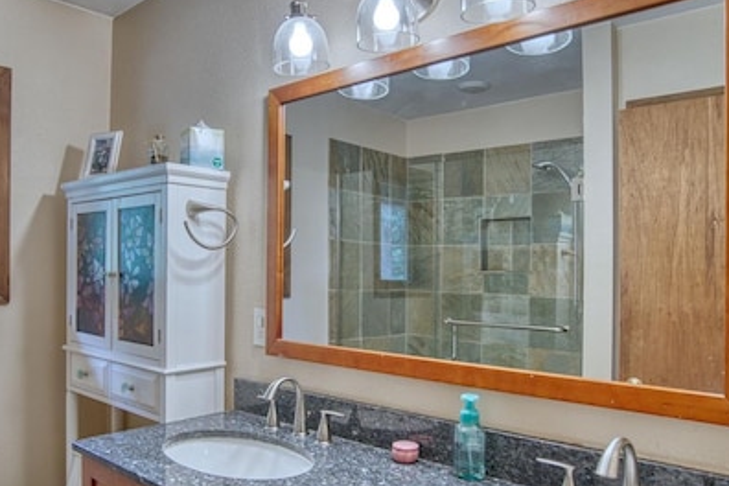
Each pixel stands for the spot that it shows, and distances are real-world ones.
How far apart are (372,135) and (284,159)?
0.31 metres

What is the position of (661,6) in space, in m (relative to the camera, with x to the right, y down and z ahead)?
(0.56, -0.45, 1.15)

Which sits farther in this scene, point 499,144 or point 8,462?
point 8,462

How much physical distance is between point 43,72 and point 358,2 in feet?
4.68

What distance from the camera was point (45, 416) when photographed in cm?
218

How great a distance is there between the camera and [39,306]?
7.19 ft

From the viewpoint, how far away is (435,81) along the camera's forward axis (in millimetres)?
1470

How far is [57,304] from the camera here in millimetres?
2251

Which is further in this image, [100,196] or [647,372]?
[100,196]

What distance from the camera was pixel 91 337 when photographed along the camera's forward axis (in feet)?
6.46

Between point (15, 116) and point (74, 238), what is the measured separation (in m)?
0.56

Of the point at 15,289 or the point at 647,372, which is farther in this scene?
the point at 15,289

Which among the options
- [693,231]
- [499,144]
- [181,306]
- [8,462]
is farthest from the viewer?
[8,462]

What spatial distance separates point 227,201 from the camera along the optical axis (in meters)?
1.90

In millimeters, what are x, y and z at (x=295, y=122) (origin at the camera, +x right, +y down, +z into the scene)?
(-219, -369, 1747)

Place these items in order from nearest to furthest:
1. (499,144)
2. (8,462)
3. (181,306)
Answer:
(499,144) < (181,306) < (8,462)

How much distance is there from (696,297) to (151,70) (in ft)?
6.66

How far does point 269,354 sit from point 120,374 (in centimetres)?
55

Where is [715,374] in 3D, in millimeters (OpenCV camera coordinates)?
(614, 235, 1055)

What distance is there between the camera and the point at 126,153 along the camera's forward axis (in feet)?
7.71

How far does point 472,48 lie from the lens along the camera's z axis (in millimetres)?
1385

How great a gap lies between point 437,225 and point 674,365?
1.96ft

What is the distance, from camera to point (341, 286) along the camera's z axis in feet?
5.44
